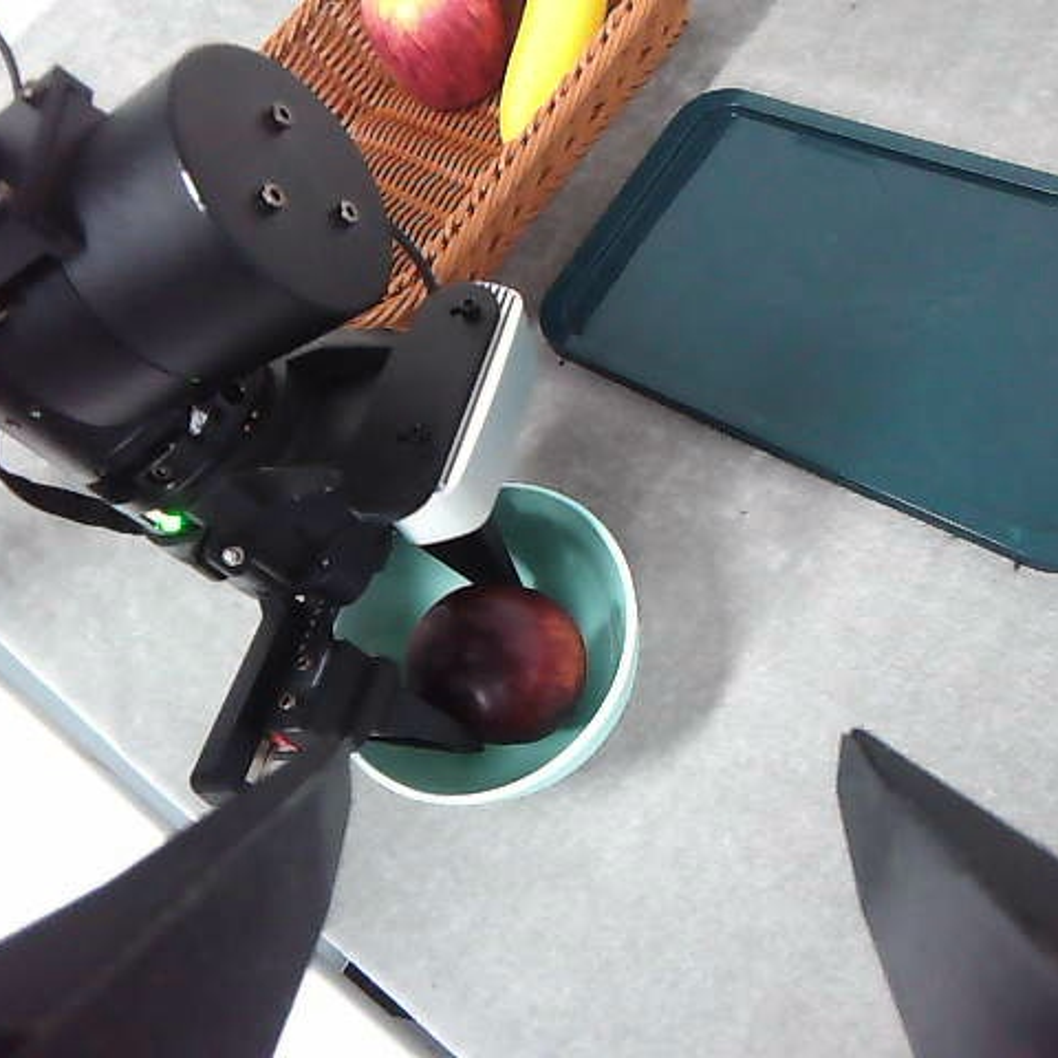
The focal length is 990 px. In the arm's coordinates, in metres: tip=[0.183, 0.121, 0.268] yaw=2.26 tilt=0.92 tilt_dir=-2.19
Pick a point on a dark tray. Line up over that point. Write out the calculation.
Dark tray: pixel (977, 340)
Spot straight below the gripper: (827, 965)
Offset right in the picture ≈ 0.085 m
Offset up in the picture ≈ 0.228 m
Picture right, in the arm's axes = (cos(yaw), sin(yaw)) = (cos(2.26), sin(2.26)) = (-0.636, 0.772)
Picture up, in the arm's axes = (-sin(yaw), cos(yaw)) = (-0.772, -0.636)
Move = offset right * picture right + offset up * picture up = 0.085 * (-0.636, 0.772) + 0.228 * (-0.772, -0.636) = (-0.230, -0.079) m
Goal = tip + move = (0.183, 0.121) + (-0.230, -0.079) = (-0.047, 0.042) m
Length of the move = sqrt((-0.230)^2 + (-0.079)^2) = 0.243 m
Lined up already (within 0.02 m)? 0.243 >= 0.02, so no
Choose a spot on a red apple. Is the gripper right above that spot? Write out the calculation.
Red apple: pixel (497, 655)
Spot straight below the gripper: (827, 965)
Offset right in the picture ≈ -0.091 m
Offset up in the picture ≈ 0.089 m
Picture right, in the arm's axes = (cos(yaw), sin(yaw)) = (cos(2.26), sin(2.26)) = (-0.636, 0.772)
Picture up, in the arm's axes = (-sin(yaw), cos(yaw)) = (-0.772, -0.636)
Move = offset right * picture right + offset up * picture up = -0.091 * (-0.636, 0.772) + 0.089 * (-0.772, -0.636) = (-0.011, -0.127) m
Goal = tip + move = (0.183, 0.121) + (-0.011, -0.127) = (0.172, -0.006) m
Length of the move = sqrt((-0.011)^2 + (-0.127)^2) = 0.127 m
Lined up (within 0.02 m)? 0.127 >= 0.02, so no
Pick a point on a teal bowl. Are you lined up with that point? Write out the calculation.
Teal bowl: pixel (565, 552)
Spot straight below the gripper: (827, 965)
Offset right in the picture ≈ -0.077 m
Offset up in the picture ≈ 0.140 m
Picture right, in the arm's axes = (cos(yaw), sin(yaw)) = (cos(2.26), sin(2.26)) = (-0.636, 0.772)
Picture up, in the arm's axes = (-sin(yaw), cos(yaw)) = (-0.772, -0.636)
Move = offset right * picture right + offset up * picture up = -0.077 * (-0.636, 0.772) + 0.140 * (-0.772, -0.636) = (-0.059, -0.148) m
Goal = tip + move = (0.183, 0.121) + (-0.059, -0.148) = (0.124, -0.027) m
Length of the move = sqrt((-0.059)^2 + (-0.148)^2) = 0.159 m
Lined up (within 0.02 m)? 0.159 >= 0.02, so no
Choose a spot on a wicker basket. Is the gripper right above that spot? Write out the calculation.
Wicker basket: pixel (497, 192)
Spot straight below the gripper: (827, 965)
Offset right in the picture ≈ -0.100 m
Offset up in the picture ≈ 0.304 m
Picture right, in the arm's axes = (cos(yaw), sin(yaw)) = (cos(2.26), sin(2.26)) = (-0.636, 0.772)
Picture up, in the arm's axes = (-sin(yaw), cos(yaw)) = (-0.772, -0.636)
Move = offset right * picture right + offset up * picture up = -0.100 * (-0.636, 0.772) + 0.304 * (-0.772, -0.636) = (-0.171, -0.271) m
Goal = tip + move = (0.183, 0.121) + (-0.171, -0.271) = (0.012, -0.150) m
Length of the move = sqrt((-0.171)^2 + (-0.271)^2) = 0.320 m
Lined up (within 0.02 m)? 0.320 >= 0.02, so no
